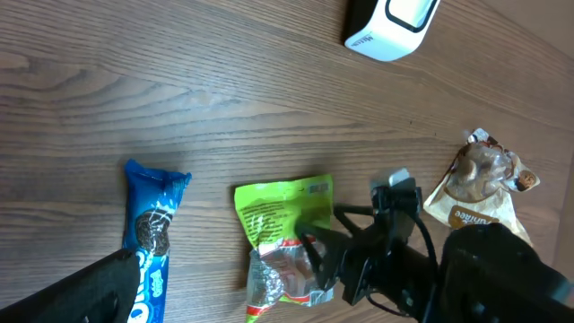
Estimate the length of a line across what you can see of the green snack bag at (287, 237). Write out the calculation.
Actual size ≈ 14.5 cm
Opposite edges: (282, 182), (294, 302)
Size in the image = √((294 - 282)² + (302 - 182)²) = 121 px
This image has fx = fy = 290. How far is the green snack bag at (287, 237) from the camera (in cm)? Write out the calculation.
Depth = focal length × actual size / size in the image = 290 × 14.5 / 121 = 34.8 cm
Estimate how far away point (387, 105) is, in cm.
44.1
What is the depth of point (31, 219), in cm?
25.4
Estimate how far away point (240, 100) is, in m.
0.33
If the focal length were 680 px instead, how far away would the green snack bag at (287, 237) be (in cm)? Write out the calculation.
Depth = focal length × actual size / size in the image = 680 × 14.5 / 121 = 81.5 cm
